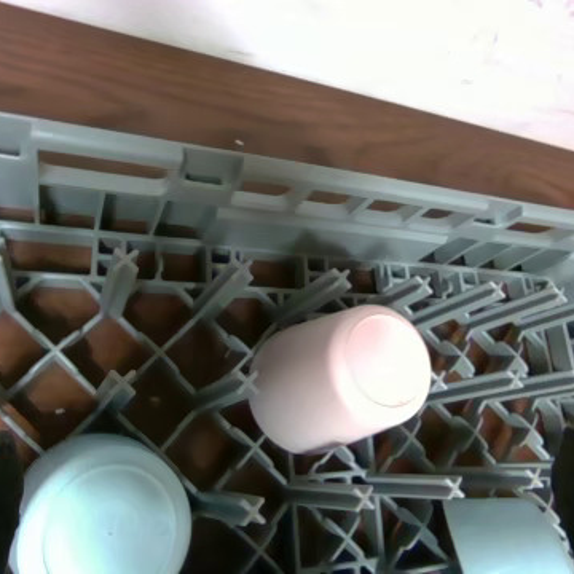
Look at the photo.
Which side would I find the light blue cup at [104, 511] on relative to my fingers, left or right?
left
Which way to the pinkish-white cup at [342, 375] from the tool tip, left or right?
right
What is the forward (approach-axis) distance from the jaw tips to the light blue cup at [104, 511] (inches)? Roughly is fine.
2
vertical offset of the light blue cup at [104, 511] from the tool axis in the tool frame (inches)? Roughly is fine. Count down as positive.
3
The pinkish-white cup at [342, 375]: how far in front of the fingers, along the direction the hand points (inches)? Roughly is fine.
5
